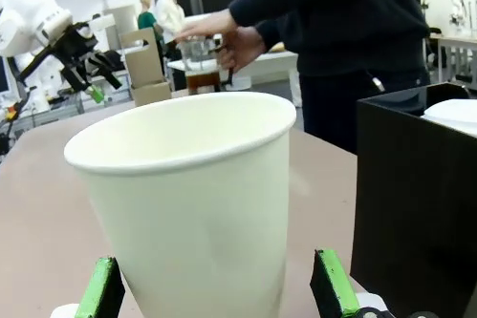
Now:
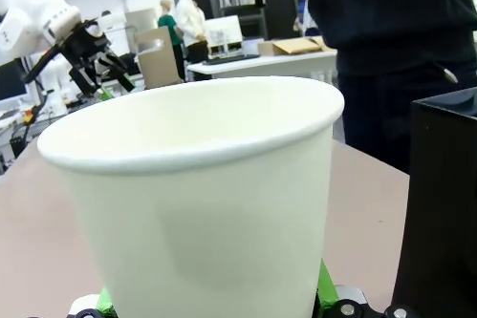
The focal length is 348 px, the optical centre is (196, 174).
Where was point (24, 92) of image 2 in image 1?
[6, 88]
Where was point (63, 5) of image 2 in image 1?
[55, 7]
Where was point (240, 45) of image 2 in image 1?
[219, 42]
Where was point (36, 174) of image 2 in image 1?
[30, 167]
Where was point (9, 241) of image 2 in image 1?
[12, 227]
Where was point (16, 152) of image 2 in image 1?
[1, 148]
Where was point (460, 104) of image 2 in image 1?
[404, 101]
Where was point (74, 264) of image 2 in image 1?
[78, 243]
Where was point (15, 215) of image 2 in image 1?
[15, 204]
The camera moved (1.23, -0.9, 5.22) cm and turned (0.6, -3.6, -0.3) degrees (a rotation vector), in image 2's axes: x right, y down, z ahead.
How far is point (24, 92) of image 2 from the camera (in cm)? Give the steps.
Match in image 1: (6, 88)
Lens distortion: too large to triangulate
Depth ≈ 283.1 cm
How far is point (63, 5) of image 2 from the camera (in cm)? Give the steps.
Match in image 1: (55, 7)
Lens distortion: too large to triangulate
Depth ≈ 62.1 cm
